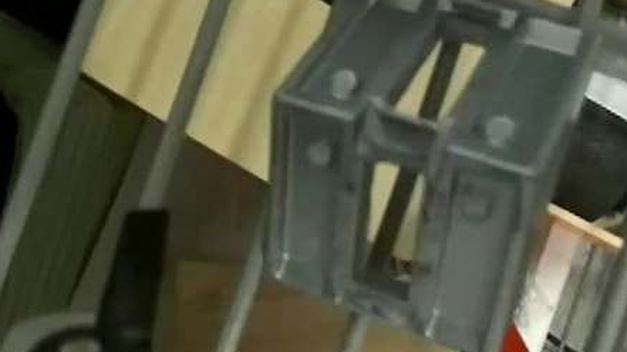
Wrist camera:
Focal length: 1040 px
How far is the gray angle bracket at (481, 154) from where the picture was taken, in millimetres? roughly 164 mm
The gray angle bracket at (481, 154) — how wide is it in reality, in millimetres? roughly 46 mm
